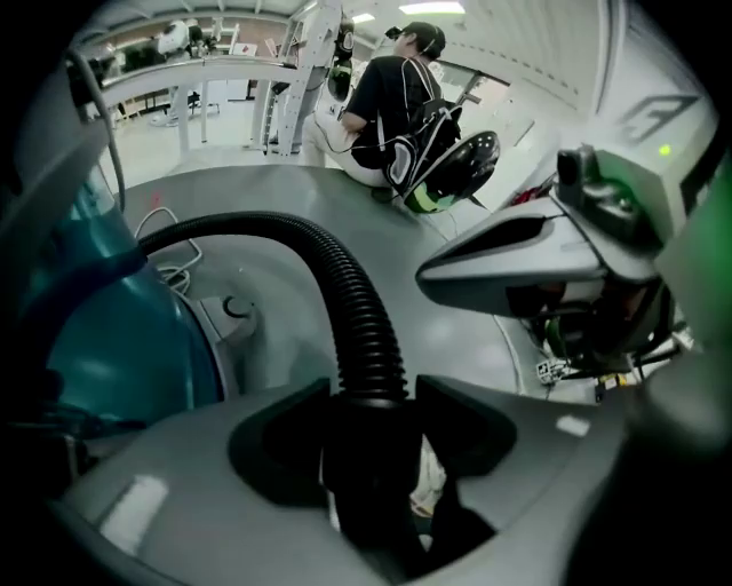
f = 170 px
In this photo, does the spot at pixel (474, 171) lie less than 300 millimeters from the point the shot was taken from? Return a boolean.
False
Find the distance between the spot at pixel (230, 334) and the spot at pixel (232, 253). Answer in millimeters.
242 millimeters
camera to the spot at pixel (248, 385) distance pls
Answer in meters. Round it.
0.23 meters
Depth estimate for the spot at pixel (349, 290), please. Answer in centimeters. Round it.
10 centimeters
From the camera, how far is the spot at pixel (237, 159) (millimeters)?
658 millimeters
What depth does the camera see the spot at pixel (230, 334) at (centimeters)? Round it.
18 centimeters
